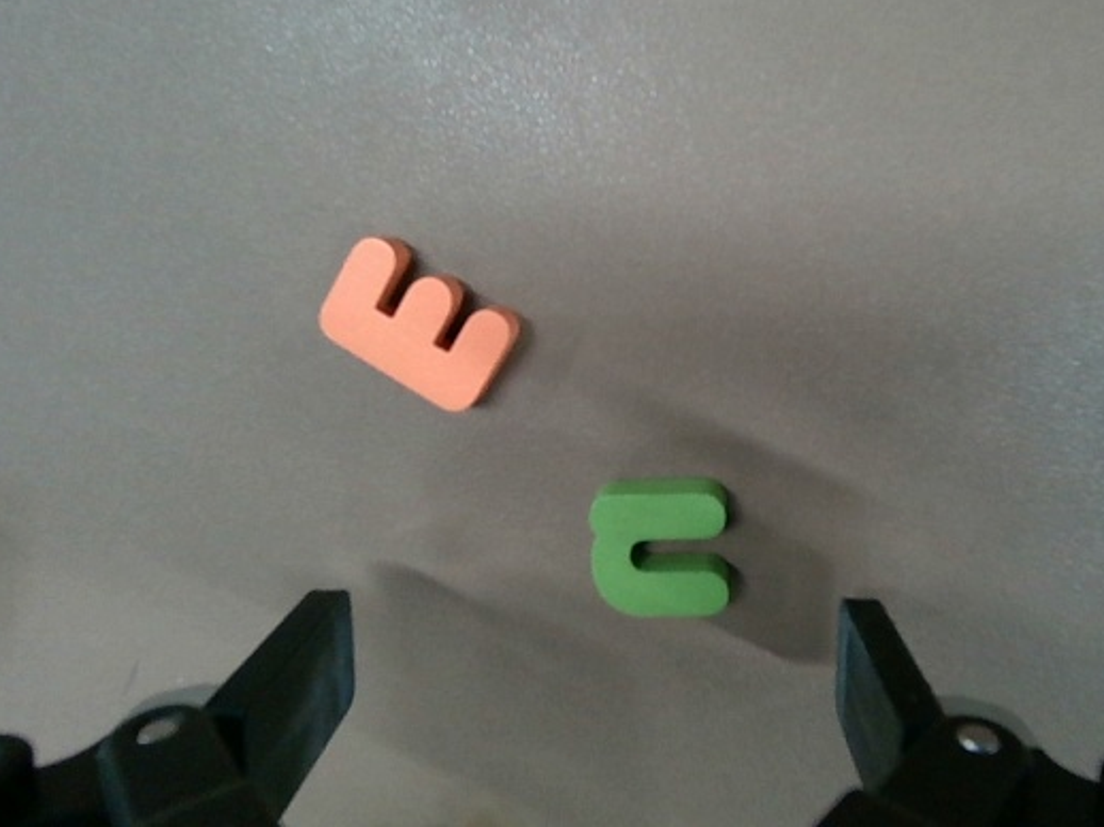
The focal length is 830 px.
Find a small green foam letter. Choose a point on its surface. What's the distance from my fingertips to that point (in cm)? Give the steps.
Where the fingertips would meet: pixel (596, 636), depth ≈ 16.4 cm
Small green foam letter: pixel (638, 512), depth ≈ 14.7 cm
Forward = object depth - fingertip depth = 14.7 - 16.4 = -1.7 cm
Right of the fingertips ≈ 0.9 cm
Down from the fingertips ≈ -2.9 cm
Distance = sqrt(forward^2 + right^2 + down^2) = sqrt((-1.7)^2 + 0.9^2 + (-2.9)^2) = 3.5 cm
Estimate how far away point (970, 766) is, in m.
0.100
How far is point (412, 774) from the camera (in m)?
0.167
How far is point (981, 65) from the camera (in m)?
0.137
